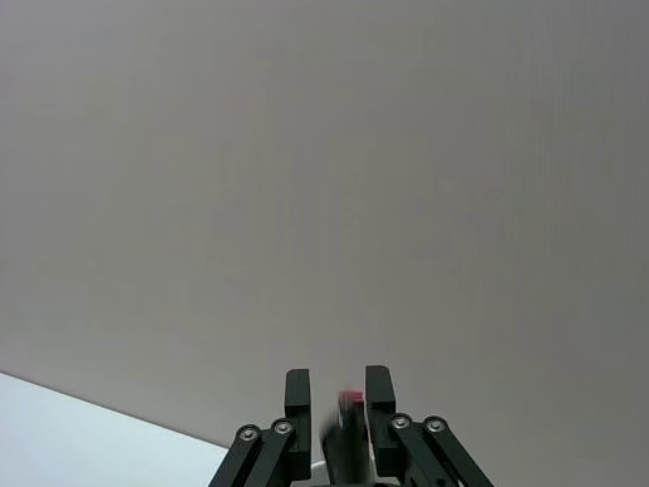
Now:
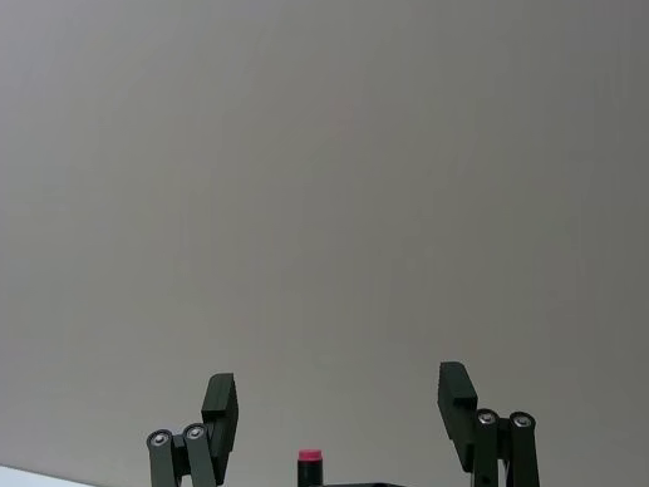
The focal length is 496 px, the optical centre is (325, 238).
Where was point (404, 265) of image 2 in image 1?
[491, 207]
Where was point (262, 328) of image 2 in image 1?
[318, 267]
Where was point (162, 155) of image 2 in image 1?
[230, 66]
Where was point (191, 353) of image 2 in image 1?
[237, 288]
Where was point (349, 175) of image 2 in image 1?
[441, 97]
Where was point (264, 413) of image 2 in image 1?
[307, 359]
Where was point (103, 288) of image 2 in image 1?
[151, 211]
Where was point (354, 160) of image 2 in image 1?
[450, 80]
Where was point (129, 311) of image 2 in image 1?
[176, 239]
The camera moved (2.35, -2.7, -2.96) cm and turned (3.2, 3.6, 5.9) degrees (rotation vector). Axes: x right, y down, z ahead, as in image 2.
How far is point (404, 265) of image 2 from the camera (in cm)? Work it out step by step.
In image 1: (491, 207)
Lens distortion: small
Corrected for the turn = (491, 207) rotated by (-3.2, -3.6, -5.9) degrees = (454, 220)
Shift in x = 454 − 404 = 50 px
Pixels from centre = 454 − 325 = 129 px
Depth = (focal length × move right − pixels from centre × move ahead) ÷ shift = (496 × 2.35 − 129 × (-2.96)) ÷ 50 = (1165.6 − (-381.84)) ÷ 50 = 1547.44 ÷ 50 = 30.9 cm
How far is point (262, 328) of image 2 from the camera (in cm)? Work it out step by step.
In image 1: (318, 267)
Lens distortion: small
Corrected for the turn = (318, 267) rotated by (-3.2, -3.6, -5.9) degrees = (291, 297)
Shift in y = 297 − 328 = -31 px
Pixels from centre = 297 − 238 = 59 px
Depth = (focal length × move down − pixels from centre × move ahead) ÷ shift = (496 × (-2.7) − 59 × (-2.96)) ÷ (-31) = (-1339.2 − (-174.64)) ÷ (-31) = -1164.56 ÷ (-31) = 37.6 cm
